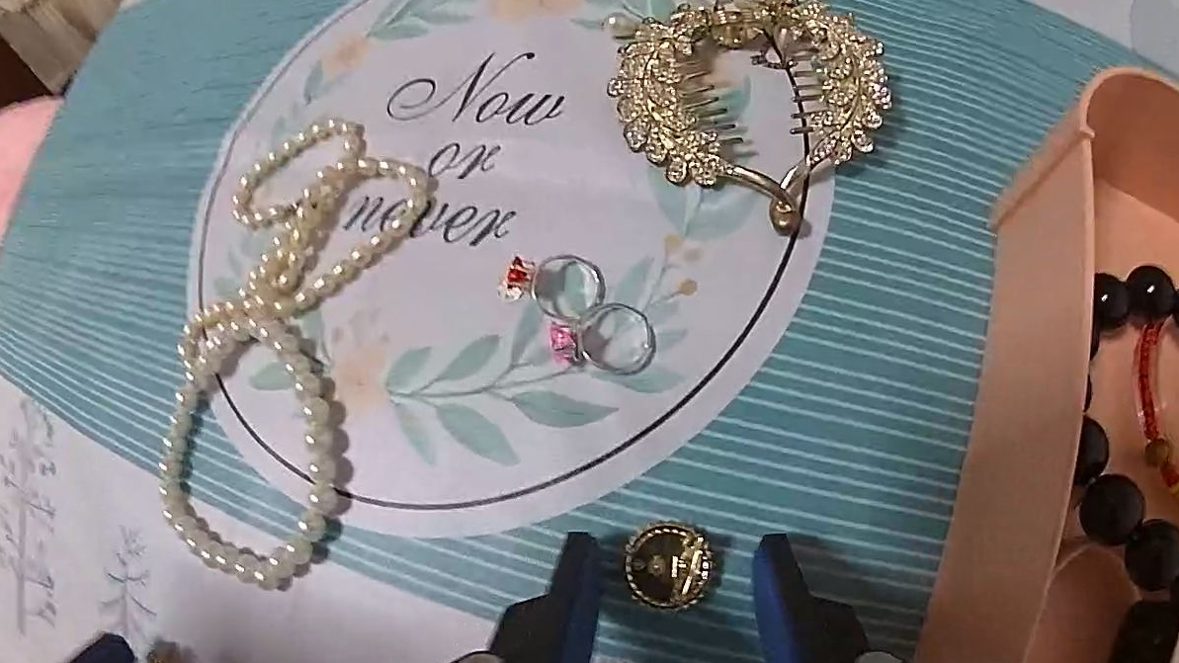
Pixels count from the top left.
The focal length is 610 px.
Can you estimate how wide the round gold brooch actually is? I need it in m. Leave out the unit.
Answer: 0.021
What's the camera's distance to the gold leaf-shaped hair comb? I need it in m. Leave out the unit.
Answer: 0.149
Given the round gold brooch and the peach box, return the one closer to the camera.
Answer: peach box
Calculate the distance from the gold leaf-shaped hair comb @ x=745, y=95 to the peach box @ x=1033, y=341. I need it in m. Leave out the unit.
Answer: 0.098
